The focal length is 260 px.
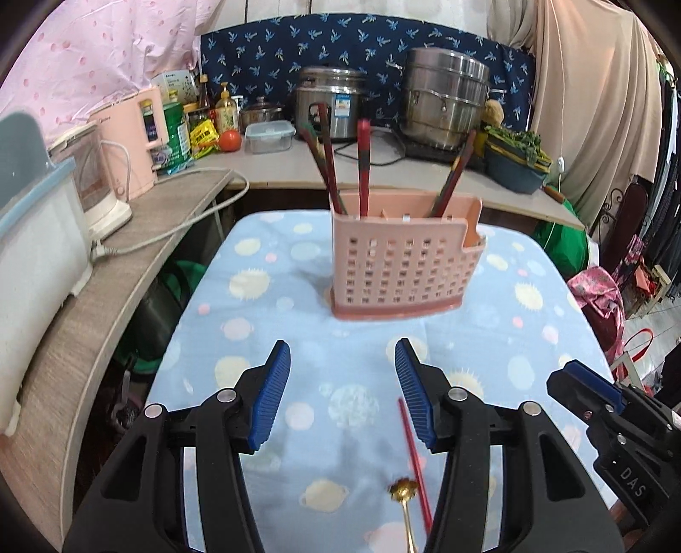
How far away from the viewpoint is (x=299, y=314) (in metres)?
0.337

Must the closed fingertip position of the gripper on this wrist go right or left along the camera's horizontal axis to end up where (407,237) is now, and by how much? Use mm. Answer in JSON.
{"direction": "right", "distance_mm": 65}

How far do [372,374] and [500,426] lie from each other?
22.3 centimetres

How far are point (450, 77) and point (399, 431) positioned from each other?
0.803 metres

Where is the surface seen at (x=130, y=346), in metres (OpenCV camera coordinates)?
(-0.445, 0.150, 0.404)

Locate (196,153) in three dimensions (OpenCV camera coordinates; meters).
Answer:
(-0.469, -0.396, 0.685)

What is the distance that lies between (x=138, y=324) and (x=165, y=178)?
0.364 m

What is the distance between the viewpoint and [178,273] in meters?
0.545

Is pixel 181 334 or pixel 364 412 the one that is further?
pixel 181 334

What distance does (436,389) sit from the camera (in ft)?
0.270

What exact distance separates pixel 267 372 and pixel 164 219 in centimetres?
42.9

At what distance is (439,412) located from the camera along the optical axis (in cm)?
7.2

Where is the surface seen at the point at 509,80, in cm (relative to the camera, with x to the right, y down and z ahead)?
(70.3, -82.0, 68.8)

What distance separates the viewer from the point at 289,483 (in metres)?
0.185

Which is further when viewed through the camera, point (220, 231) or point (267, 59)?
point (267, 59)

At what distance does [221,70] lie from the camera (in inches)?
30.69

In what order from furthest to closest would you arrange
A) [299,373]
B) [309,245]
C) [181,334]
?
1. [309,245]
2. [181,334]
3. [299,373]

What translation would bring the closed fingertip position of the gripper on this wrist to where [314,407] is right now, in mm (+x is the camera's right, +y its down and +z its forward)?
(-27, 102, 116)

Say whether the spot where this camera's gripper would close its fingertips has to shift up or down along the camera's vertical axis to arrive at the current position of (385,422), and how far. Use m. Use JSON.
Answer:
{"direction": "down", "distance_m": 0.115}

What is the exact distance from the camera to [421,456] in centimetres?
20.6

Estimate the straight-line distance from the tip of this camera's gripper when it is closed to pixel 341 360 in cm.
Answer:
17.0

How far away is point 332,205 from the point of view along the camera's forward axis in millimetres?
255

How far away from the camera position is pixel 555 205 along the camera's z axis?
2.115 ft

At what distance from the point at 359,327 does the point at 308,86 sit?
0.741 meters

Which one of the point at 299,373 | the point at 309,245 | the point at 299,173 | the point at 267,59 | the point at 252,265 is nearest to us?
the point at 299,373

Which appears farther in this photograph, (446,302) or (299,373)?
(446,302)

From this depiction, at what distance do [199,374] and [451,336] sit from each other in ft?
1.037
